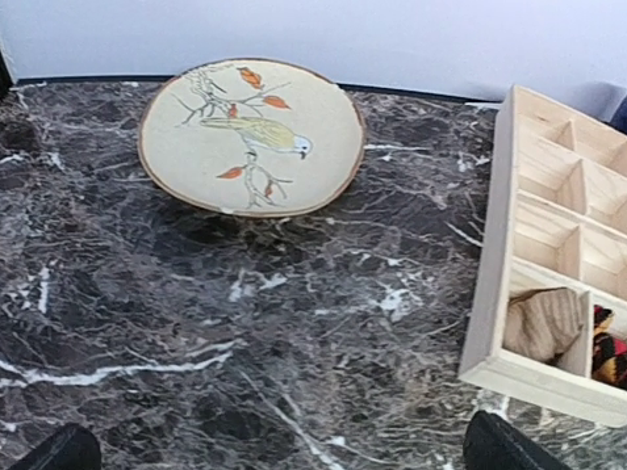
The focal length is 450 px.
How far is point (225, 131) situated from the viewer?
15.56 inches

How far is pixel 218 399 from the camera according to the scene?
27.8 centimetres

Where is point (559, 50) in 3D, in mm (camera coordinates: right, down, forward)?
(288, -206, 439)

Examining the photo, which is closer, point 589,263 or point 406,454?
point 406,454

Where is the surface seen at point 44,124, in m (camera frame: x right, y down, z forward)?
(-0.272, -0.111, 0.390)

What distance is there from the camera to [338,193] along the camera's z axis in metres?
0.350

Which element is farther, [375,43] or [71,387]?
[375,43]

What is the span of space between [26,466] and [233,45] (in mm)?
442

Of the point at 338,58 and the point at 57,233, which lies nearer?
the point at 57,233

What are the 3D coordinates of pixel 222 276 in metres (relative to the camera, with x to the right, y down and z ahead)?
(-0.067, 0.031, 0.329)

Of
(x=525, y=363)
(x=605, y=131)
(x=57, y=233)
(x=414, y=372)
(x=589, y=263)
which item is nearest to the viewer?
(x=525, y=363)

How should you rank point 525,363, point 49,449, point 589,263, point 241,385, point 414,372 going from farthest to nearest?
point 589,263
point 414,372
point 241,385
point 525,363
point 49,449

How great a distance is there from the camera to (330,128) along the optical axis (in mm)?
403

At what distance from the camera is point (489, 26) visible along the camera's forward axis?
1.375 ft

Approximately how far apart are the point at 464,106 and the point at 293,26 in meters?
0.211

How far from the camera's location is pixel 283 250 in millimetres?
348

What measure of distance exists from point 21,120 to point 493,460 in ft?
1.603

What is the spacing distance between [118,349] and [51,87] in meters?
0.319

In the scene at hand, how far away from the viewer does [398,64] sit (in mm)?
464

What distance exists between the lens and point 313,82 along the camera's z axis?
42.9cm

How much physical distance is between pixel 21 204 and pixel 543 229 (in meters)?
0.463

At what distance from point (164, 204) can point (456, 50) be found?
0.341m

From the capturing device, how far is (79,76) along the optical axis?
45.2 centimetres
